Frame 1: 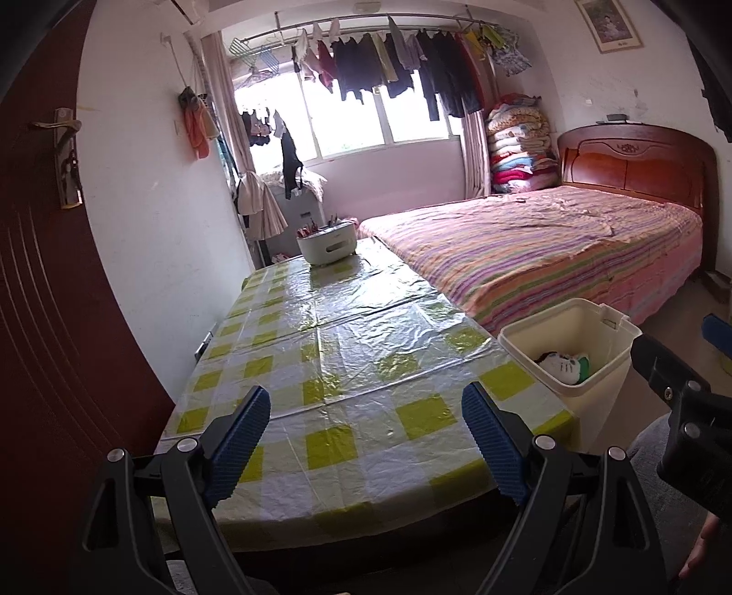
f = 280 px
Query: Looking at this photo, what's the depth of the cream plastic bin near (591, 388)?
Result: 23.9 centimetres
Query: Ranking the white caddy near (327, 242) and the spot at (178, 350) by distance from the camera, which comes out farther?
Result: the white caddy near (327, 242)
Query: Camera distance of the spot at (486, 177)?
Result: 258.5 centimetres
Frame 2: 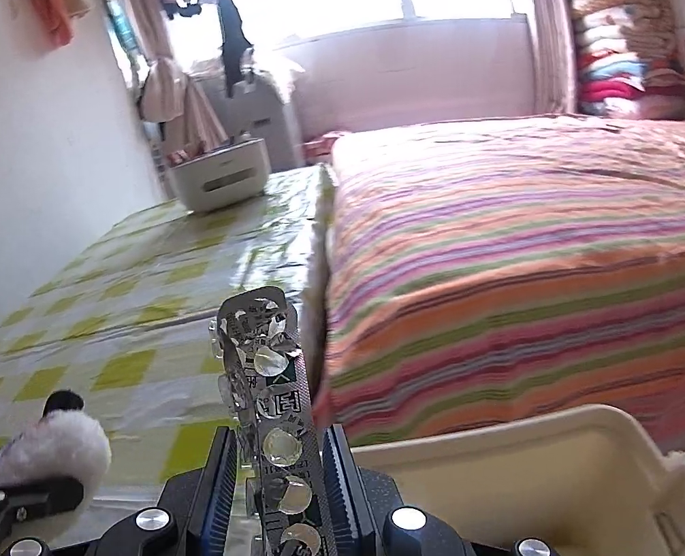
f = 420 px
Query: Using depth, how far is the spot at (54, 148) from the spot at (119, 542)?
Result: 133.1 centimetres
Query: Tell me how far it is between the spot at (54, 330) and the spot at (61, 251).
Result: 69.8 centimetres
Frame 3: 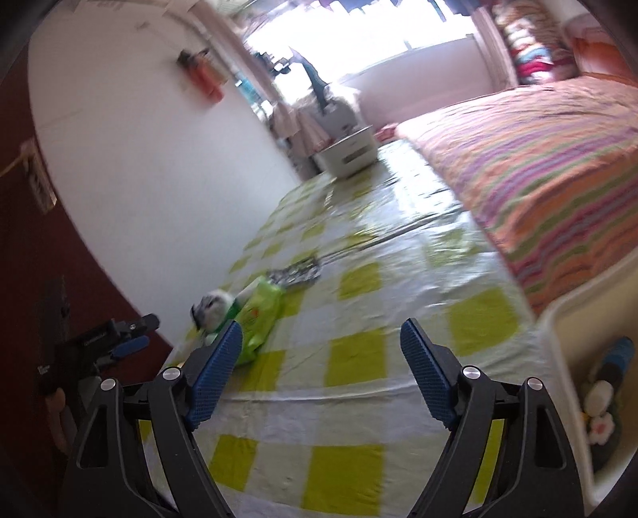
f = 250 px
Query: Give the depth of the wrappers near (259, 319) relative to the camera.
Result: 28.4 centimetres
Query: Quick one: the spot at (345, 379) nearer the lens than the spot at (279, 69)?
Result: yes
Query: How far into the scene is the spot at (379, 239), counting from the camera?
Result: 34.7 centimetres
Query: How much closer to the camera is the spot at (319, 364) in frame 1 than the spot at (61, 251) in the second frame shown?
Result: 55.6 centimetres
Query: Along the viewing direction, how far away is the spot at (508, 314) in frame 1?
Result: 54.5 centimetres
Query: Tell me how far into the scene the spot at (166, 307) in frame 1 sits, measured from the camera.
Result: 72.5 centimetres
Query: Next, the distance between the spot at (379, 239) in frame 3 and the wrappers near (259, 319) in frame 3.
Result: 19.8 centimetres
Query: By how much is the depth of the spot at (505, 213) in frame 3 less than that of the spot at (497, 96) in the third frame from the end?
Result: 210.2 centimetres
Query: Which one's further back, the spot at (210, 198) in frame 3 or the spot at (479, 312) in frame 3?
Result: the spot at (210, 198) in frame 3
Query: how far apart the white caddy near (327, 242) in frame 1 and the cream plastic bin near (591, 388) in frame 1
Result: 86.5 centimetres
